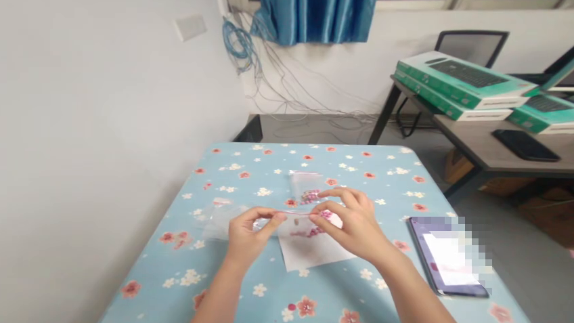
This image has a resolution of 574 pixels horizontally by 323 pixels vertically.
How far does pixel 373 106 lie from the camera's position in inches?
84.48

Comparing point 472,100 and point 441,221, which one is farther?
point 472,100

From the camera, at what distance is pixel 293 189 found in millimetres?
493

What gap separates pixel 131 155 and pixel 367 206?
26.54 inches

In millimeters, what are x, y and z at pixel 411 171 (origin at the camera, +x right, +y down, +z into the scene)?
(318, 34, 545)

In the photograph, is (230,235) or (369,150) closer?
(230,235)

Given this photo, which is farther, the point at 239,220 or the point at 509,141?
the point at 509,141

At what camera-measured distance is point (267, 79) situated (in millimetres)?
1875

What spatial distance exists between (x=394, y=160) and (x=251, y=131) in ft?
3.421

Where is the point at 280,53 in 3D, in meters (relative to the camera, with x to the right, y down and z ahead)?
(-0.046, -1.101, 1.686)

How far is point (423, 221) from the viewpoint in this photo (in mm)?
414

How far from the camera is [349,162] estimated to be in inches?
22.77

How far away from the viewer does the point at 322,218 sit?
0.987ft

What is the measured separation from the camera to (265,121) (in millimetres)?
2007

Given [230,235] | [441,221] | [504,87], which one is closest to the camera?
[230,235]

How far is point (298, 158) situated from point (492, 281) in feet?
1.541

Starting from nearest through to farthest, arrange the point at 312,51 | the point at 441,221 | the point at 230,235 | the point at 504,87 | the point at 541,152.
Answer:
the point at 230,235 → the point at 441,221 → the point at 541,152 → the point at 504,87 → the point at 312,51

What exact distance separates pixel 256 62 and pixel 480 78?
145.2cm

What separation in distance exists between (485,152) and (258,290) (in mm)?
611

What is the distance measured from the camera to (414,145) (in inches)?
67.06

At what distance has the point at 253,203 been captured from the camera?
1.537 feet

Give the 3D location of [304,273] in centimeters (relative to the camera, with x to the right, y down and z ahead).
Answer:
(2.8, 24.4, 34.6)

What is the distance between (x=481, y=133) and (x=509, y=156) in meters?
0.125
